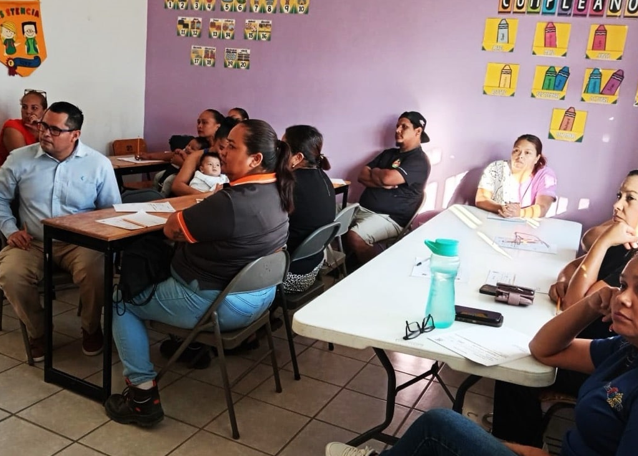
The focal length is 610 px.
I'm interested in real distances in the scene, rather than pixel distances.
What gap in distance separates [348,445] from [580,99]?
124 inches

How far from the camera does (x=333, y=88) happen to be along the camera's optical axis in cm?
489

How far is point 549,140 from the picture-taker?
4.28 m

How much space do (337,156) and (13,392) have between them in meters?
3.12

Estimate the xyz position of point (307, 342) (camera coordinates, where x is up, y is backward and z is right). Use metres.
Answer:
(-0.65, -3.42, -0.07)

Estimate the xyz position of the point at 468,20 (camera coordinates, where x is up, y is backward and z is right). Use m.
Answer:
(1.47, -4.37, 1.06)

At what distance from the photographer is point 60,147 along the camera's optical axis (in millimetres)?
2909

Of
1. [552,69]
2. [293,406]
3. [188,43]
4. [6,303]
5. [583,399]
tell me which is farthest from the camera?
[188,43]

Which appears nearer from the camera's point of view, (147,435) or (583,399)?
(583,399)

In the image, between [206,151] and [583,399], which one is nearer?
[583,399]

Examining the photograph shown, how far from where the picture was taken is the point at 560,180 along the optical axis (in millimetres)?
4289

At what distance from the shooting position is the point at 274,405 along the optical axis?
268 centimetres

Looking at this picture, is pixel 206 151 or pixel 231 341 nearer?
pixel 231 341

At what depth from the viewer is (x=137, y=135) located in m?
5.68

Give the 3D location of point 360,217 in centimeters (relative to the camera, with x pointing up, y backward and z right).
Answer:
(8, -442, 30)

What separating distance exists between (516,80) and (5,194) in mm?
3331

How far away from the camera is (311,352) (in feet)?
10.8

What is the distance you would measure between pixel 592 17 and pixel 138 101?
12.4 feet

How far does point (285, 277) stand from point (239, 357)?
0.55 metres

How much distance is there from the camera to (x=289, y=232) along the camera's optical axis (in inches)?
120

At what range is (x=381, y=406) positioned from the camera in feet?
9.04

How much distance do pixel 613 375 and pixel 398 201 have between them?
309 cm

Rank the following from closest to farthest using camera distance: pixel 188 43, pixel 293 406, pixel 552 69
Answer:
pixel 293 406 < pixel 552 69 < pixel 188 43
